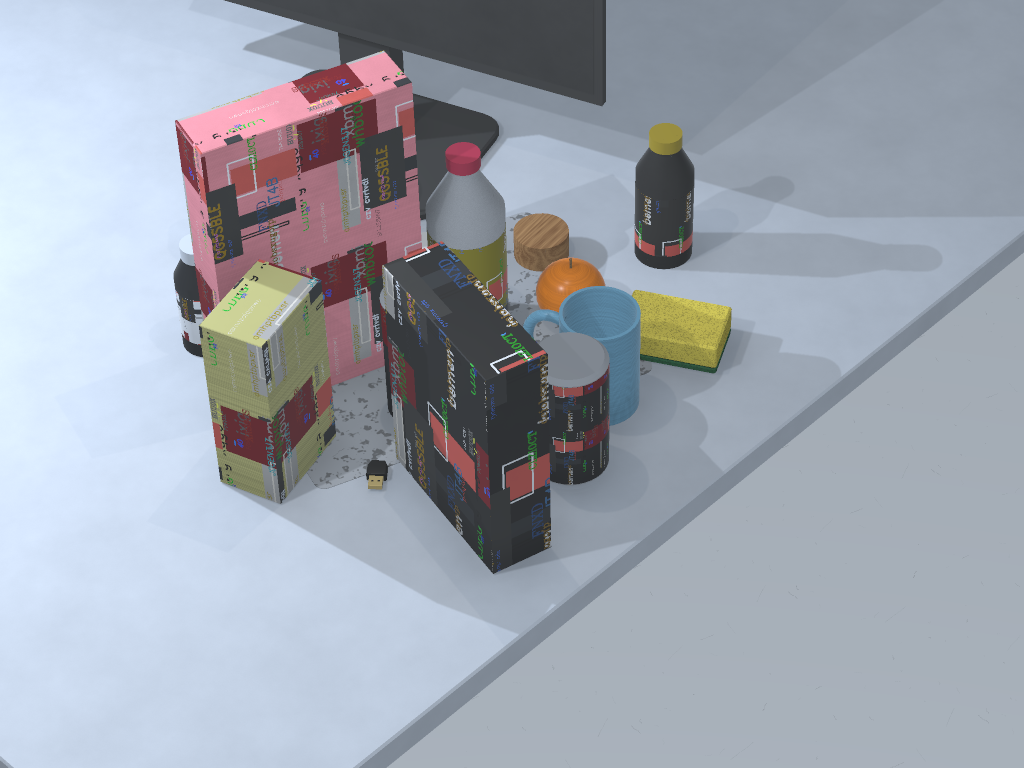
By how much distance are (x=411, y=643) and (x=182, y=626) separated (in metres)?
0.186

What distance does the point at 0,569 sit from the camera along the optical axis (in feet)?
7.079

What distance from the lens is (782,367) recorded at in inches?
91.08

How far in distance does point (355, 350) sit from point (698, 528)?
0.845m

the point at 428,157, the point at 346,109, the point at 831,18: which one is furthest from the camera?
the point at 831,18

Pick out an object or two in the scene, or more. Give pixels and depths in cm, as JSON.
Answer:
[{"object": "box", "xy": [469, 405], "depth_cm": 204.0}, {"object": "cylinder", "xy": [540, 241], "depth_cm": 240.3}]

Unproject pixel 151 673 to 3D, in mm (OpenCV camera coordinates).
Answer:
(-285, 229, 2072)

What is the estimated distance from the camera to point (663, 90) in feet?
8.570

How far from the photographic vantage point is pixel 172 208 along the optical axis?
2.494m

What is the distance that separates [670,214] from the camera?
2.369 metres

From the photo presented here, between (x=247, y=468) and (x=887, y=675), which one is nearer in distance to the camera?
(x=247, y=468)

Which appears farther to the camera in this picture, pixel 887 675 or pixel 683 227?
pixel 887 675

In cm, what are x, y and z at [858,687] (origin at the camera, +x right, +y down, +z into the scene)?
(37.8, 33.1, 285.7)

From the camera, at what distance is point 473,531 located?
7.026ft

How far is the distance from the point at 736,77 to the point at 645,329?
0.424 metres

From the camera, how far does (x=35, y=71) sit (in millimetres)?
2659

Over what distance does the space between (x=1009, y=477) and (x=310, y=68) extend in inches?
39.27

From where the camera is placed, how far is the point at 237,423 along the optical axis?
2.160m
